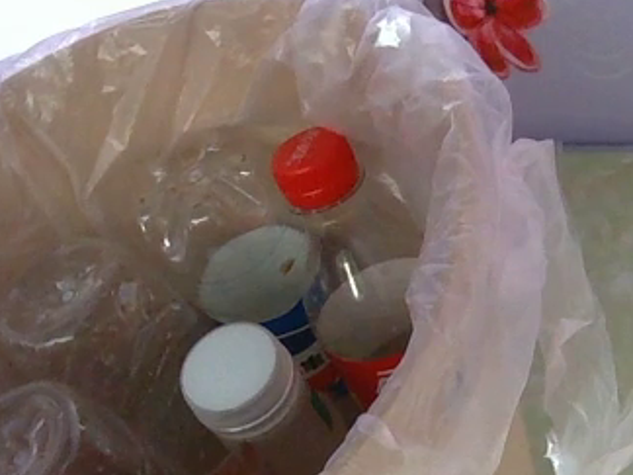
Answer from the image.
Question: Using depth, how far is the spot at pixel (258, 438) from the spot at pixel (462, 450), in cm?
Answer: About 11.6 centimeters apart.

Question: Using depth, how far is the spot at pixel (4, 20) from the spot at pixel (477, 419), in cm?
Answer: About 64.6 centimeters apart.

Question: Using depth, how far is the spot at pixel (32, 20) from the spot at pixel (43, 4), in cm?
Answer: About 2.8 centimeters apart.

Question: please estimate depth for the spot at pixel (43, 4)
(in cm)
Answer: Close to 67.4 centimeters.

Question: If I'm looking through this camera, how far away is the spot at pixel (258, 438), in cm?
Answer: It's about 27.8 centimeters away.

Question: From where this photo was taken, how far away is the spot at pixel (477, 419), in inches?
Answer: About 7.2 inches from the camera.

